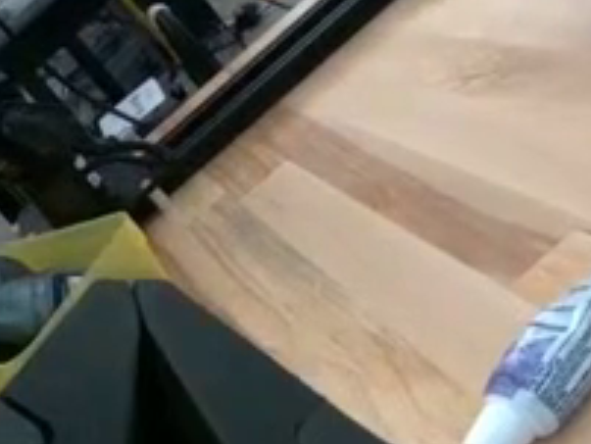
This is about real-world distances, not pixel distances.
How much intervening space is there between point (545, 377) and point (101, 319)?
28.7cm

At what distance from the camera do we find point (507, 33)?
62.7 centimetres

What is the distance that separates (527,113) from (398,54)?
0.192 m

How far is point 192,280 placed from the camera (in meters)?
0.627

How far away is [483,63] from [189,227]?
0.227 m

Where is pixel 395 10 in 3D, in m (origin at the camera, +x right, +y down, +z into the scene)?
(0.075, -0.168, 0.788)

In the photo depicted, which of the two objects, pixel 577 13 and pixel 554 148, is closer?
pixel 554 148

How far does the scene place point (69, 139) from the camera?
0.735 metres

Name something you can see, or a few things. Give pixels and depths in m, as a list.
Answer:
- tube (563, 357): 0.362 m

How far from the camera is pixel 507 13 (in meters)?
0.650

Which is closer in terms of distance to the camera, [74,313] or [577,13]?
[74,313]

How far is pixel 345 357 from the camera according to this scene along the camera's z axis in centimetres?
46.4

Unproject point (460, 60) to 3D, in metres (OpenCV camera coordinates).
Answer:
(0.098, -0.102, 0.639)

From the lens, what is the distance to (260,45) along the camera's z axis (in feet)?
2.867

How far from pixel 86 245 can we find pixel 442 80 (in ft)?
0.809

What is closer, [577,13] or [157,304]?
[157,304]

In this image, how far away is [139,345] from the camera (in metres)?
0.087

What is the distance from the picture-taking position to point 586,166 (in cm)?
47.2
